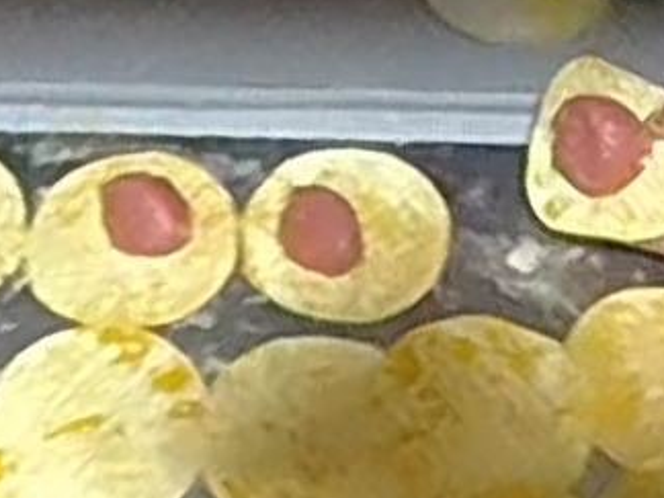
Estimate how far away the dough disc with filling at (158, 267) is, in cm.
62.4
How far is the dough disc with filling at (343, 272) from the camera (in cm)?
63.4
